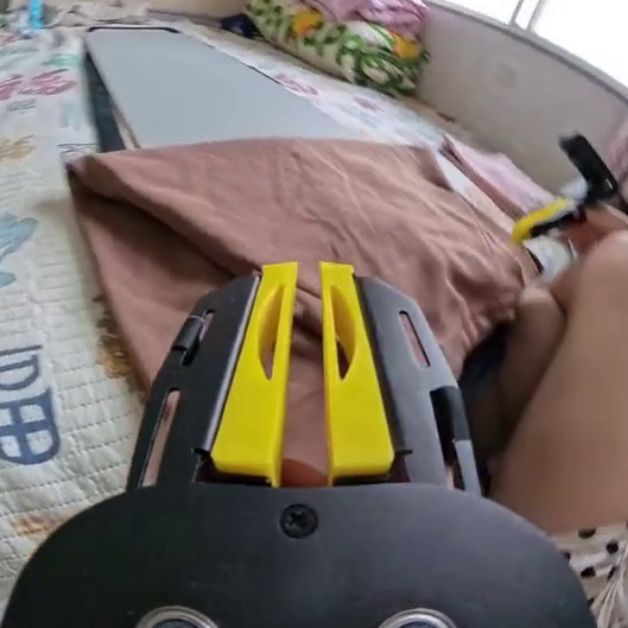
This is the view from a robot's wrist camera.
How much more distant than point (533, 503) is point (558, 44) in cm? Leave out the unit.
91.4

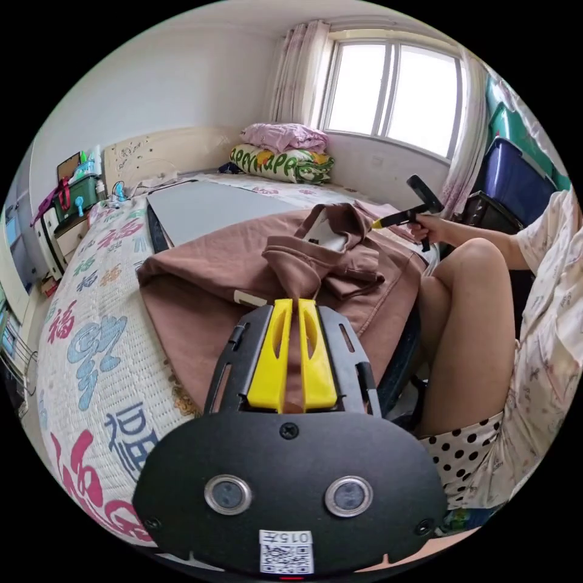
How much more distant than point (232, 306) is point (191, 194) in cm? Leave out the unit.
57.5

